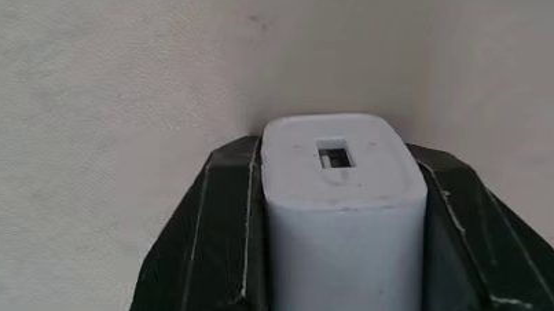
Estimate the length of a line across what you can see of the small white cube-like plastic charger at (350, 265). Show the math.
Physical span: about 2.1 cm
Endpoints: (271, 265), (421, 265)
Apparent span = 421 - 271 = 150 px
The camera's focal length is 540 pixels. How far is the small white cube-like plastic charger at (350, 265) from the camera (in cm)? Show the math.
Depth = focal length * physical span / apparent span = 540 * 2.1 / 150 = 7.6 cm
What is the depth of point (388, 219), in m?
0.072
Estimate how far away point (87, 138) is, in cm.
10.0
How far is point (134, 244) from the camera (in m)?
0.110
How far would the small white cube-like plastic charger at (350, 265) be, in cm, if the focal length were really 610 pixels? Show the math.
Depth = focal length * physical span / apparent span = 610 * 2.1 / 150 = 8.5 cm
